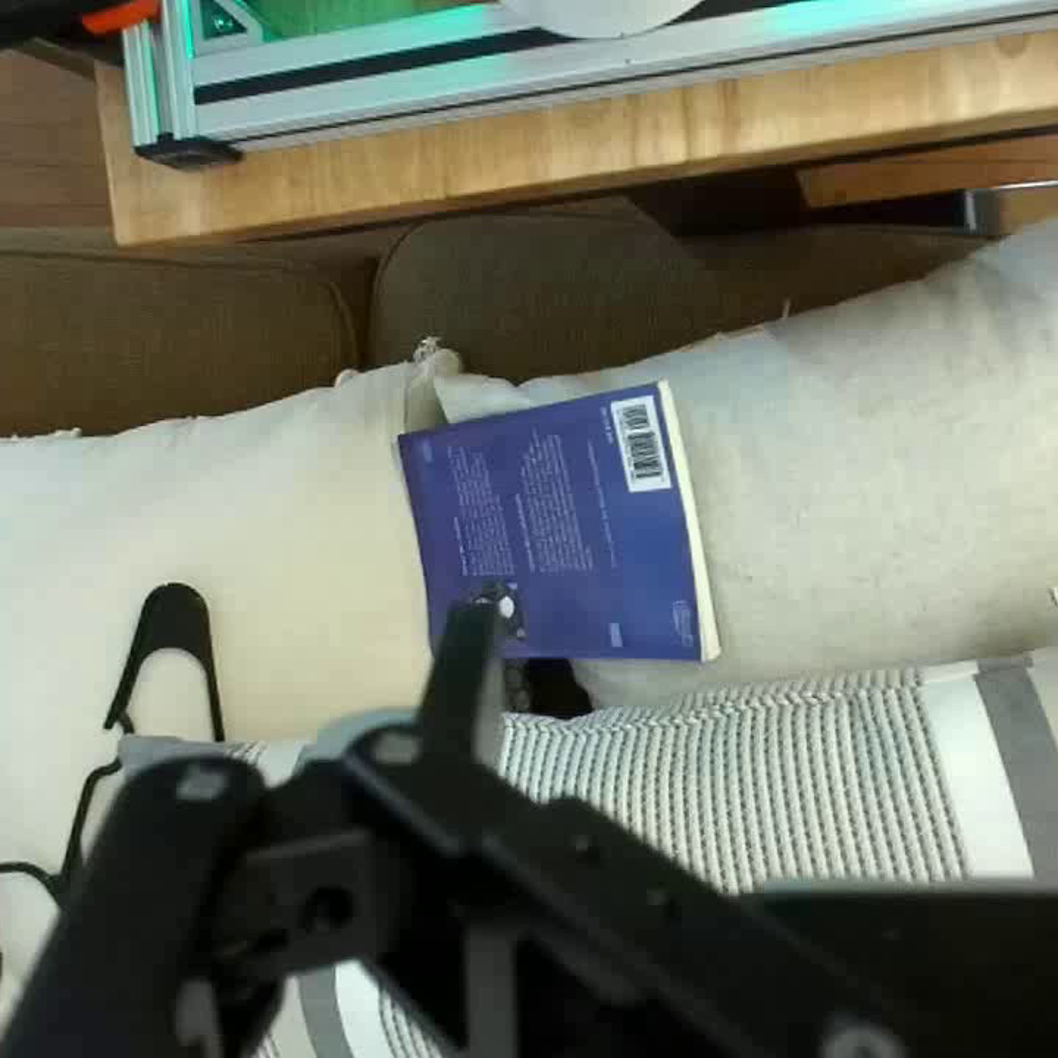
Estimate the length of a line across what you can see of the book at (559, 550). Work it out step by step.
Actual span ≈ 15.5 cm
Opposite edges: (534, 407), (578, 657)
Apparent span = √((578 - 534)² + (657 - 407)²) = 254 px
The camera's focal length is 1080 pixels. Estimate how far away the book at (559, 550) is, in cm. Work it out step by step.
Depth = focal length × actual span / apparent span = 1080 × 15.5 / 254 = 65.9 cm
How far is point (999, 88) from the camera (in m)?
0.471
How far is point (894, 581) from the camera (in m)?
0.571
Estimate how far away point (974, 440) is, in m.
0.563
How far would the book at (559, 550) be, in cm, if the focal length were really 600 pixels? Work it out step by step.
Depth = focal length × actual span / apparent span = 600 × 15.5 / 254 = 36.6 cm
